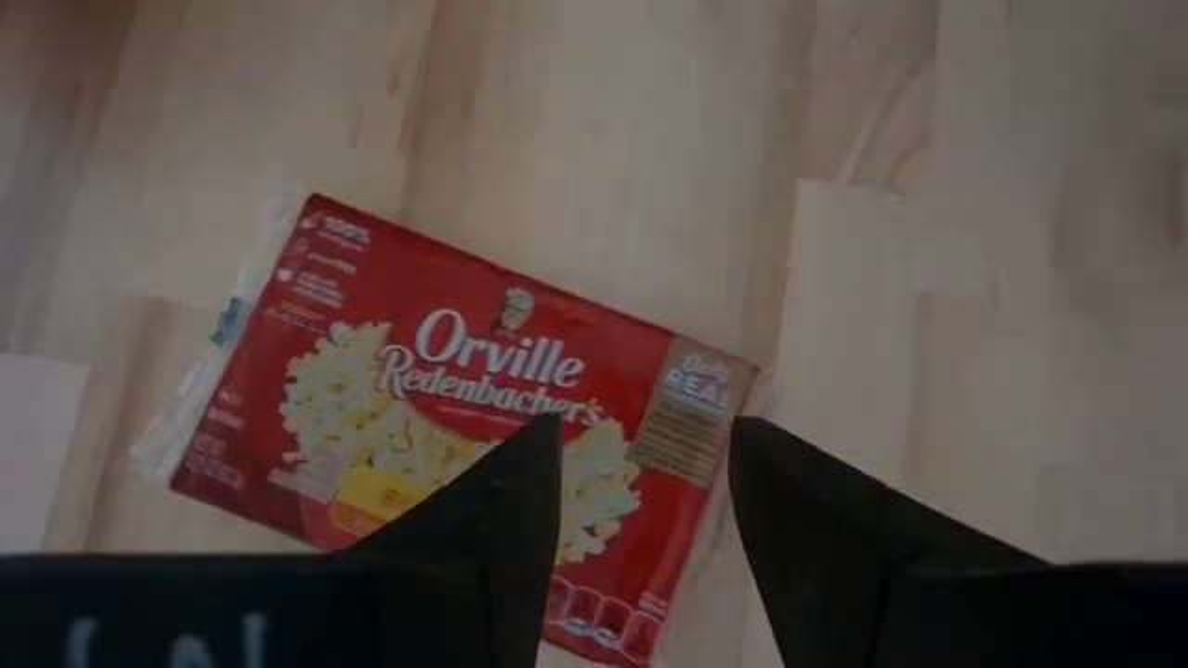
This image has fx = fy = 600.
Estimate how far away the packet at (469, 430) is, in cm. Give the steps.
Actual span ≈ 17.8 cm
Edge pixels: (218, 330), (699, 522)
Span in pixels = √((699 - 218)² + (522 - 330)²) = 518 px
Distance from the camera = focal length · actual span / span in pixels = 600 · 17.8 / 518 = 20.6 cm
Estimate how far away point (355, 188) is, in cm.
21.9
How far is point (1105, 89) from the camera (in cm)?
23.8
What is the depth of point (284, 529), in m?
0.197
